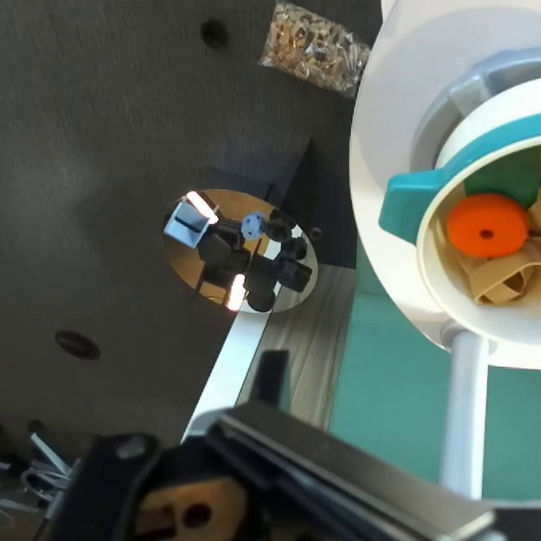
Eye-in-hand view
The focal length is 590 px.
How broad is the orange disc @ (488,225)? About 3.7 centimetres
